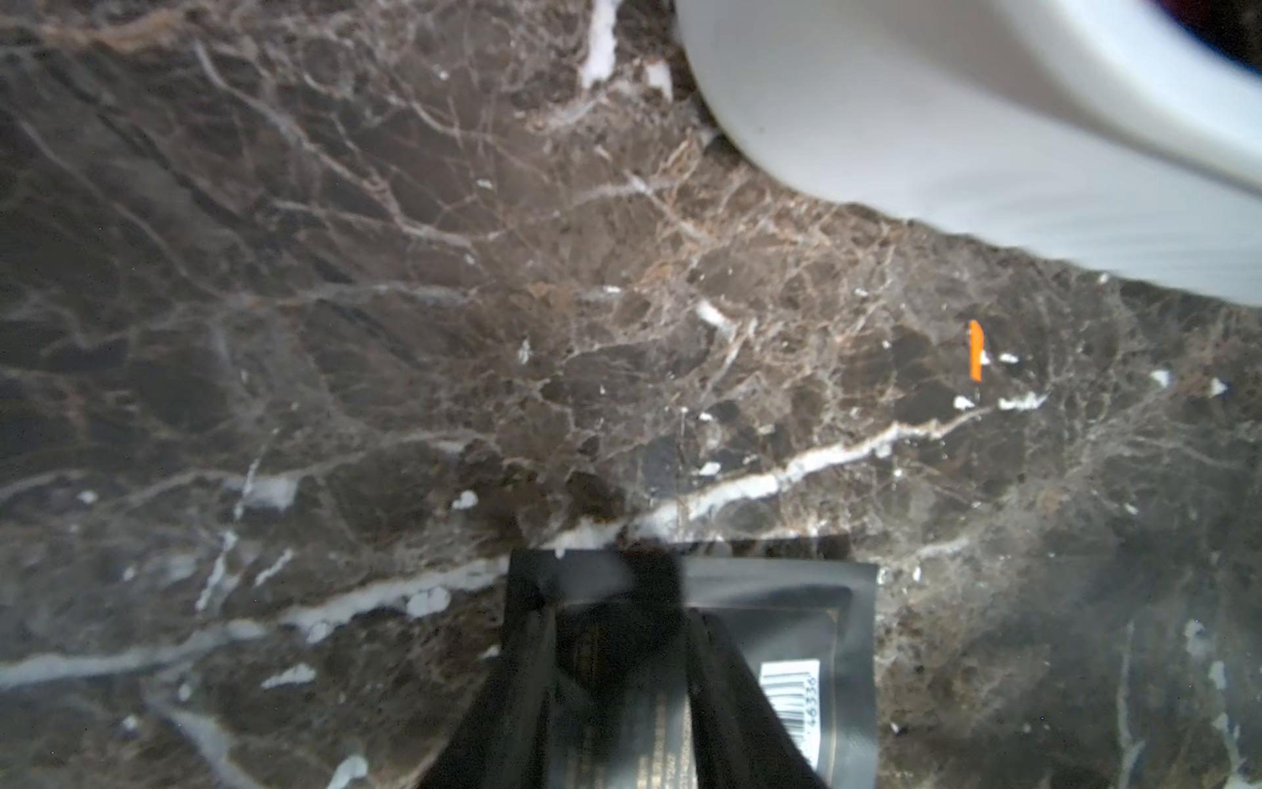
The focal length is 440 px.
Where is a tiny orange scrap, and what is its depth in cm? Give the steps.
Location: (976, 348)
Endpoints: (977, 321), (977, 381)
Apparent span = 381 - 321 = 60 px
Physical span ≈ 1.5 cm
Depth = focal length × physical span / apparent span = 440 × 1.5 / 60 = 11.0 cm
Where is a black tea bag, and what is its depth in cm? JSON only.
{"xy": [805, 615], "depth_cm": 10.8}
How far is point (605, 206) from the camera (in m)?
0.092
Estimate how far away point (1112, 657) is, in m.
0.143
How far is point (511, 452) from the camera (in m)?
0.090
